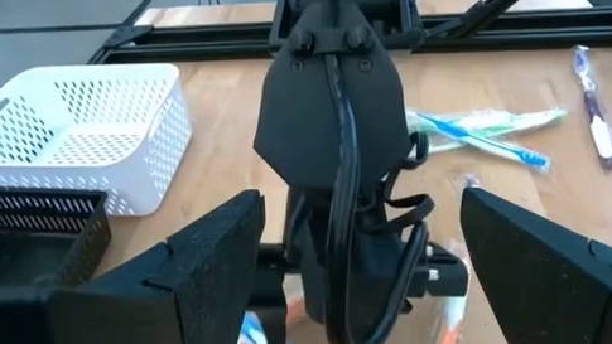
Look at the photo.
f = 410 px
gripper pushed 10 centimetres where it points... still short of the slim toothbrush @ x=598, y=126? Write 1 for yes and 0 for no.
1
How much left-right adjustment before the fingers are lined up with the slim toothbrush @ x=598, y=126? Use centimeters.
right: 27.5 centimetres
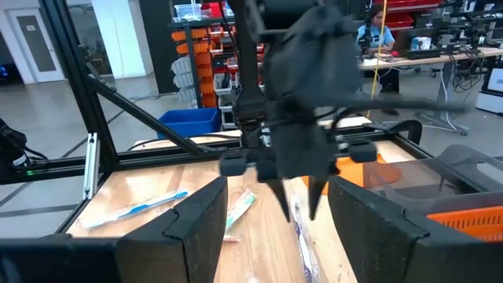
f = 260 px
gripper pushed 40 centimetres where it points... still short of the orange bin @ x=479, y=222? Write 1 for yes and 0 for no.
0
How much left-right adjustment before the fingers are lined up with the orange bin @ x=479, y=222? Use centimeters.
right: 29.5 centimetres
